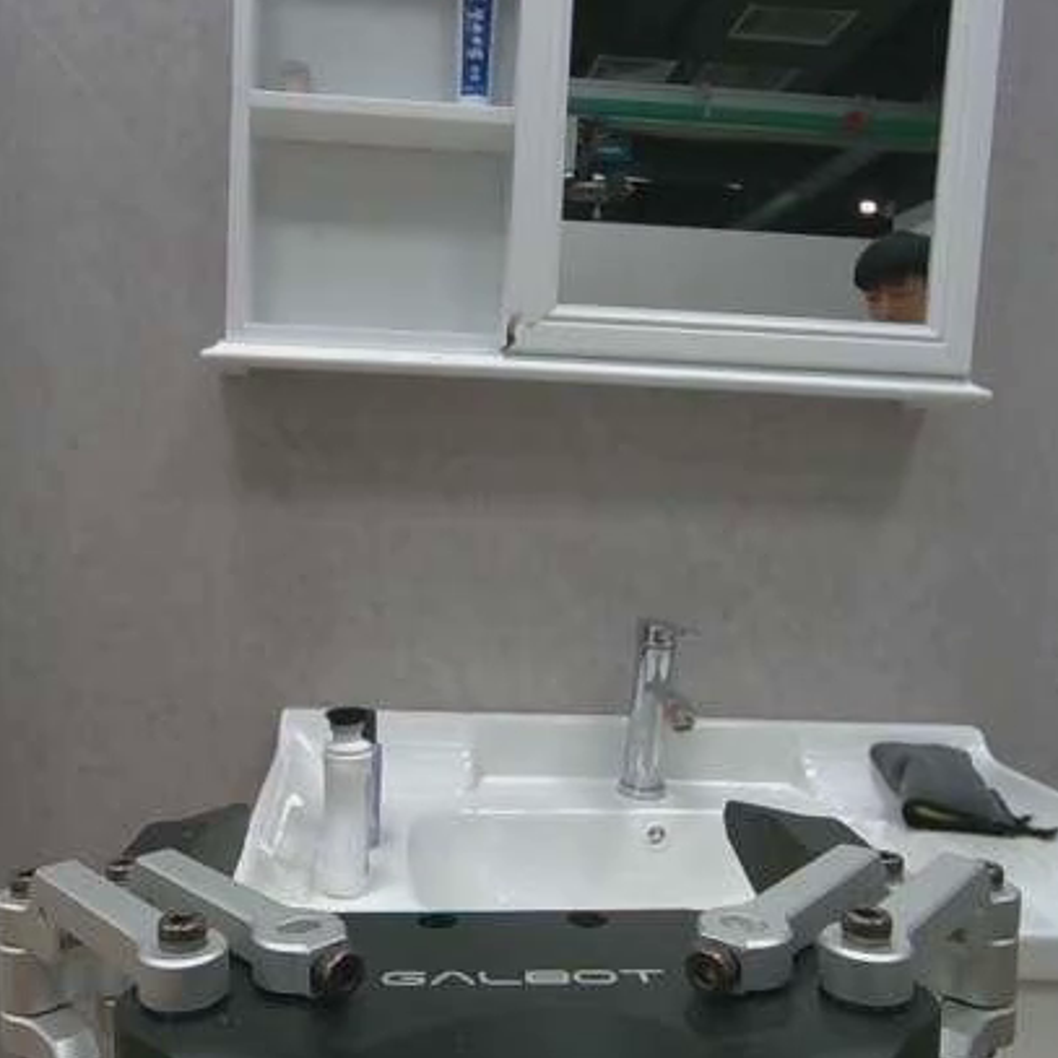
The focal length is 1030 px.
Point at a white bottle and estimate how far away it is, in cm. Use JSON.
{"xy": [347, 757], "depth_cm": 77.2}
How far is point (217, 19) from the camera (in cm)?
102.9
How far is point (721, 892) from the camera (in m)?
1.022
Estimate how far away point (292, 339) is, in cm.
102.6
